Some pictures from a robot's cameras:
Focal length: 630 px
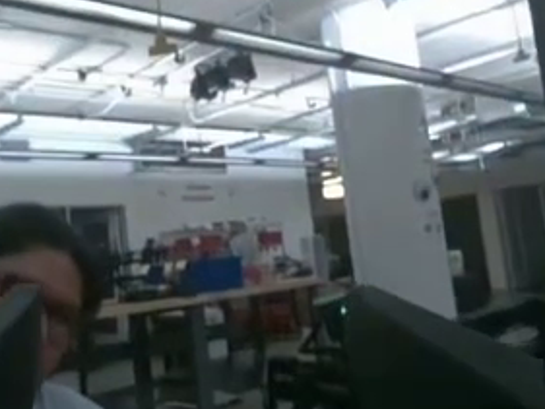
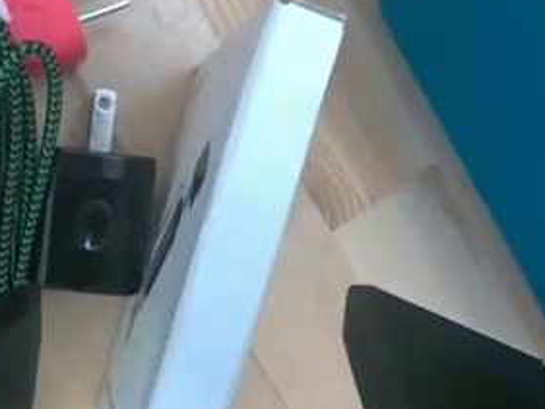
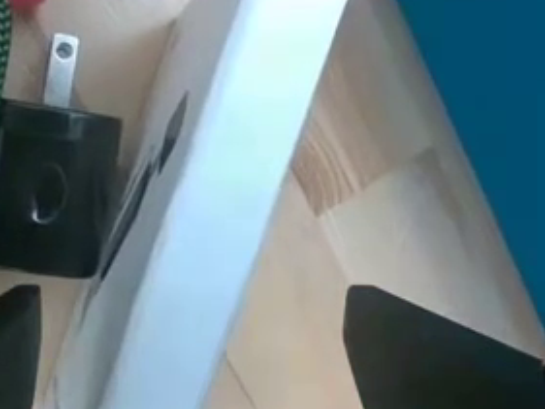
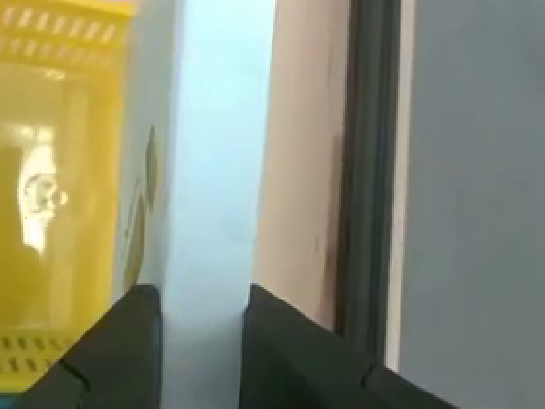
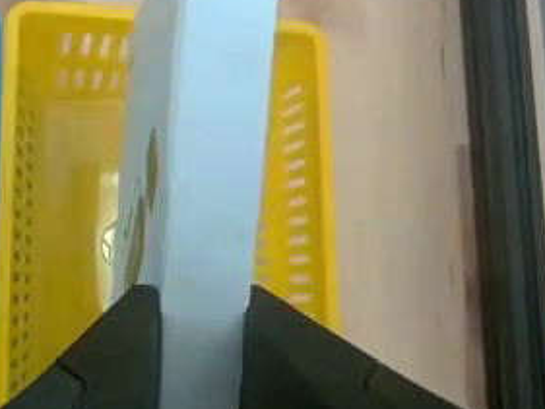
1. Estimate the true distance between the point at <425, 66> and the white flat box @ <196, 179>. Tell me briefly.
It's about 0.25 meters.
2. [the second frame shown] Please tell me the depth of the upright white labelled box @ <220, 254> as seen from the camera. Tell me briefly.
I'd estimate 0.12 meters.
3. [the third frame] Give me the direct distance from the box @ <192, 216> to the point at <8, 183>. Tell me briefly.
Straight line: 0.06 meters.
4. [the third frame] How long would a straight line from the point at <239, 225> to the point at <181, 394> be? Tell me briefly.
About 0.03 meters apart.
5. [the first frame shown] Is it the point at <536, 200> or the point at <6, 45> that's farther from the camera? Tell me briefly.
Probably the point at <536, 200>.
